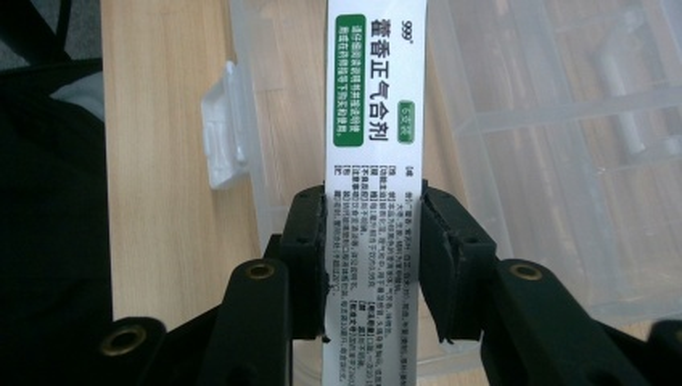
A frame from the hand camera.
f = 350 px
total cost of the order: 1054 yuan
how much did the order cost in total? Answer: the order cost 1054 yuan in total.
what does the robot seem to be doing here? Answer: it's gripping a white medicine box over a clear plastic container, either putting it in or taking it out.
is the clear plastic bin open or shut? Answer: it looks open.
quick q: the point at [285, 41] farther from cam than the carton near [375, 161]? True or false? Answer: True
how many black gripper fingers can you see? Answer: just two
